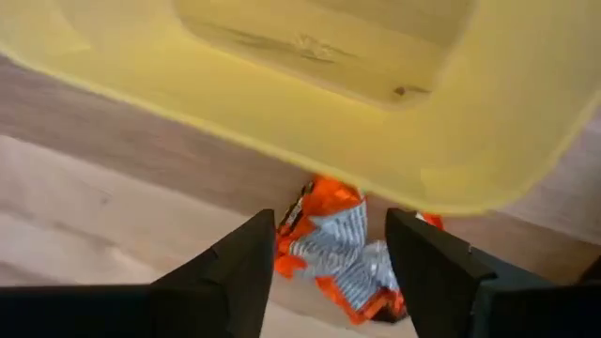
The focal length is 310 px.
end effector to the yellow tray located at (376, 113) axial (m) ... 0.030
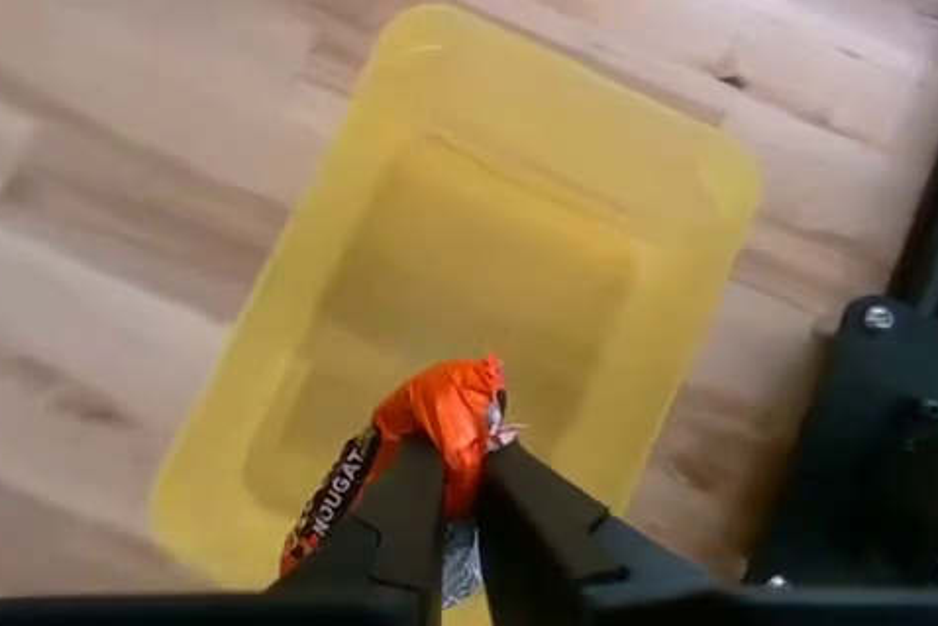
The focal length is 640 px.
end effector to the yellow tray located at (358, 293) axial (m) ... 0.152
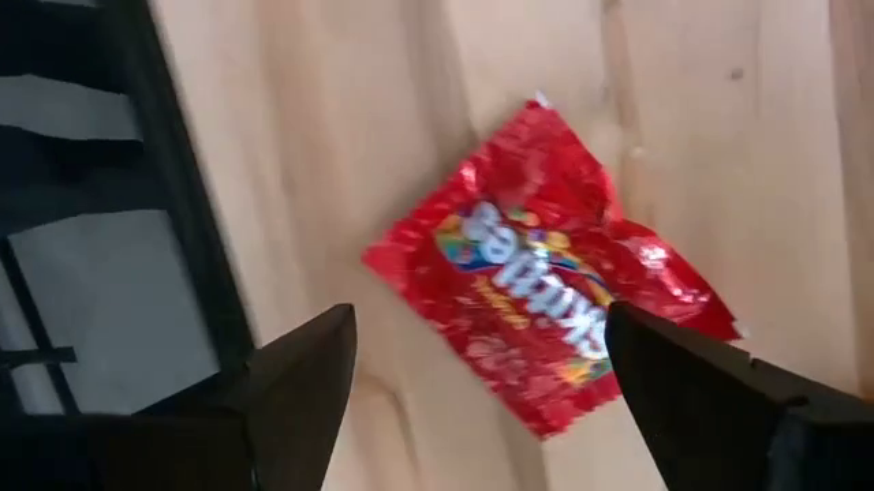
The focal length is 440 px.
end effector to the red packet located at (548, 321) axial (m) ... 0.019
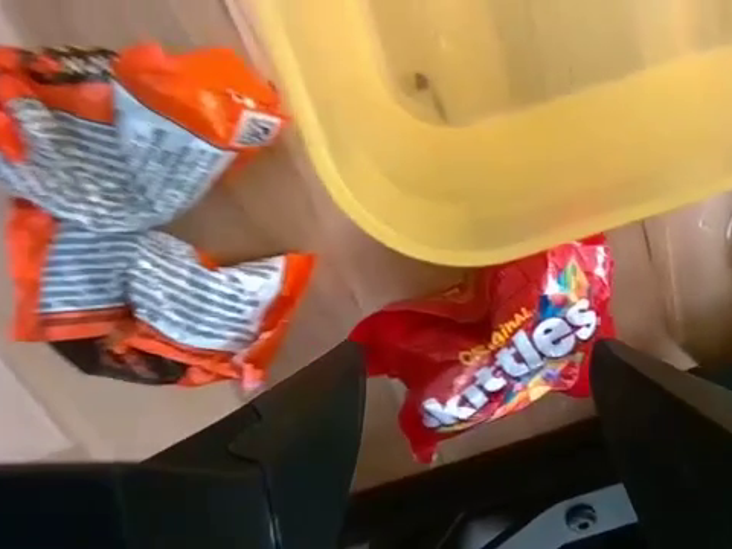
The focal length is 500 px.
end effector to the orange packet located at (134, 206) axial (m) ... 0.008
